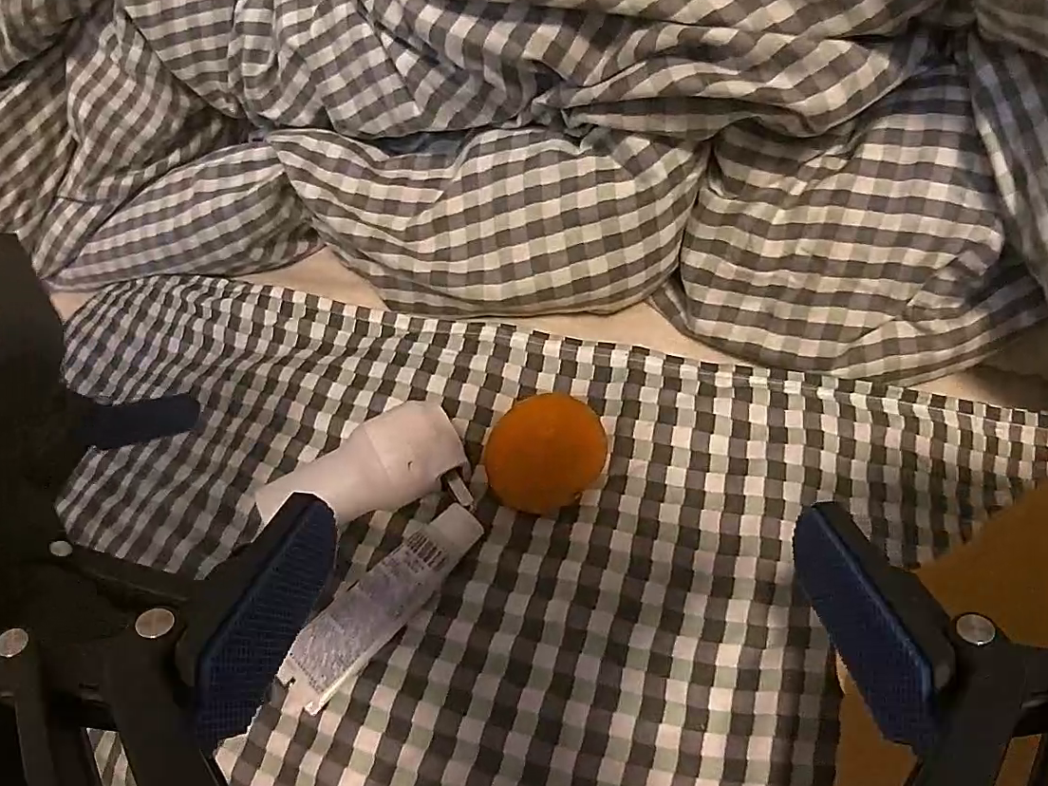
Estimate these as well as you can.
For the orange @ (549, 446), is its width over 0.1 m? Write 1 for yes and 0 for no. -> 0
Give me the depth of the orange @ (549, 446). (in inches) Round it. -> 10 in
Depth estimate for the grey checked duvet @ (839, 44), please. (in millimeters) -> 214 mm
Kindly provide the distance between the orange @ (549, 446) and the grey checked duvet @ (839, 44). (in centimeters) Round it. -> 22 cm
